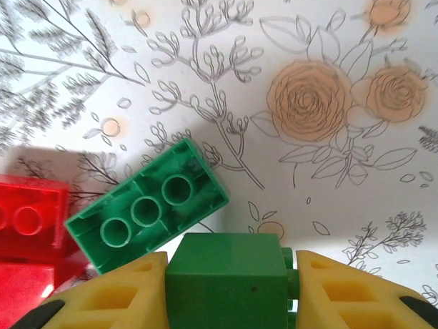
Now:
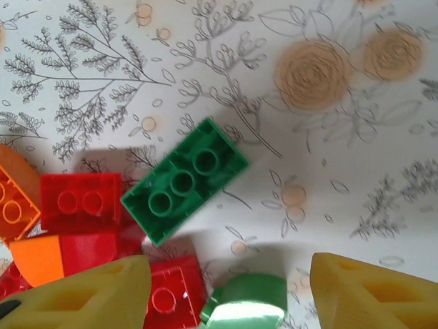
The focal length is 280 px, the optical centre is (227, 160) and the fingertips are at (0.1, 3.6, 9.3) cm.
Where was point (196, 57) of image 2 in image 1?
[178, 56]
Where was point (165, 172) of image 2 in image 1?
[126, 194]
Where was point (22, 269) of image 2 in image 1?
out of view
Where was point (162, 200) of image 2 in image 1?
[119, 229]
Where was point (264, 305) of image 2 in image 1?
out of view
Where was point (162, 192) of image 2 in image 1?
[120, 219]
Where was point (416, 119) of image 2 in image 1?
[409, 167]
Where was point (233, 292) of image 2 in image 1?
out of view
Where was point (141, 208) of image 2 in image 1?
[90, 235]
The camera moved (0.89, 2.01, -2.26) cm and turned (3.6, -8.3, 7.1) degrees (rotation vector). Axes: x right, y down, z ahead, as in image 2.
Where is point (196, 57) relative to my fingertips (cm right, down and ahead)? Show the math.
Match in image 1: (178, 56)
Lens distortion: small
With the camera's turn undone = (178, 56) rotated by (-3.6, 8.3, -7.1) degrees = (209, 81)
Parallax in y = 81 - 57 = 24 px
Pixels from centre = 81 - 160 = -79 px
Depth = (focal length * move down - pixels from centre * move ahead) / parallax = (280 * 2.01 - (-79) * (-2.26)) / 24 = (562.8 - 178.54) / 24 = 384.26 / 24 = 16.0 cm
Right of the camera = (x - centre x) * depth / focal length = (196 - 227) * 16.0 / 280 = -1.8 cm
Down from the camera = (y - centre y) * depth / focal length = (57 - 160) * 16.0 / 280 = -5.9 cm
Offset = (right, down, depth) - fingertips = (-1.8, -5.9, 16.0) - (0.1, 3.6, 9.3) = (-1.9, -9.5, 6.7) cm
If I closed now, would that point be between the fingertips? no
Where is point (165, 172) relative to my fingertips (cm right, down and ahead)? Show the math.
Match in image 1: (126, 194)
Lens distortion: small
With the camera's turn undone = (126, 194) rotated by (-3.6, 8.3, -7.1) degrees = (175, 220)
Parallax in y = 220 - 172 = 48 px
Pixels from centre = 220 - 160 = 60 px
Depth = (focal length * move down - pixels from centre * move ahead) / parallax = (280 * 2.01 - 60 * (-2.26)) / 48 = (562.8 - (-135.6)) / 48 = 698.4 / 48 = 14.5 cm
Right of the camera = (x - centre x) * depth / focal length = (165 - 227) * 14.5 / 280 = -3.2 cm
Down from the camera = (y - centre y) * depth / focal length = (172 - 160) * 14.5 / 280 = 0.6 cm
Offset = (right, down, depth) - fingertips = (-3.2, 0.6, 14.5) - (0.1, 3.6, 9.3) = (-3.3, -3.0, 5.2) cm
If I closed now, would that point be between the fingertips? no
